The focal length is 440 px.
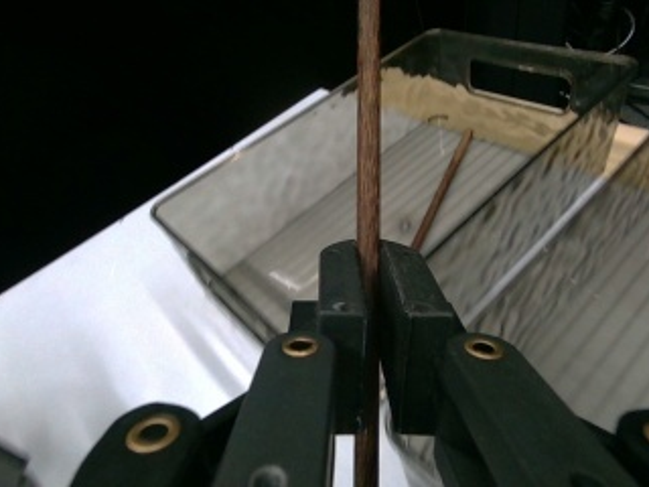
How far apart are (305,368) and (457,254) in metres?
0.15

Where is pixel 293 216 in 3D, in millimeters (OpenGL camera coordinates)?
(-24, 21, -335)

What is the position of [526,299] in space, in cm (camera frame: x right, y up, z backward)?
(8.7, -2.4, -19.0)

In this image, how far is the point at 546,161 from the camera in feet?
0.73

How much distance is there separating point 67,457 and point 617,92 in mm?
371

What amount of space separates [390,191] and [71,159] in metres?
0.37

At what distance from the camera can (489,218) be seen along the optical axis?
20.8 centimetres

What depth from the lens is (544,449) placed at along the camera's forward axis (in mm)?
49

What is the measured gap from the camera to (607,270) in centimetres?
24.7

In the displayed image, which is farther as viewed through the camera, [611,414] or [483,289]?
[483,289]

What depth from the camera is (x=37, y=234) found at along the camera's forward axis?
1.612ft

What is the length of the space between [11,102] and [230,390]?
385 mm

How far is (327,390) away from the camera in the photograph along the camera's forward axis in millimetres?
59

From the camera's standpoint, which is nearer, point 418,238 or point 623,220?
point 623,220

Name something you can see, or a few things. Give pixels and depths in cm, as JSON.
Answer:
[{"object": "brown chopstick", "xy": [368, 130], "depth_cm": 9.7}]

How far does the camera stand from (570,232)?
0.19 m

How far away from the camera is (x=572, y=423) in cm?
5.3
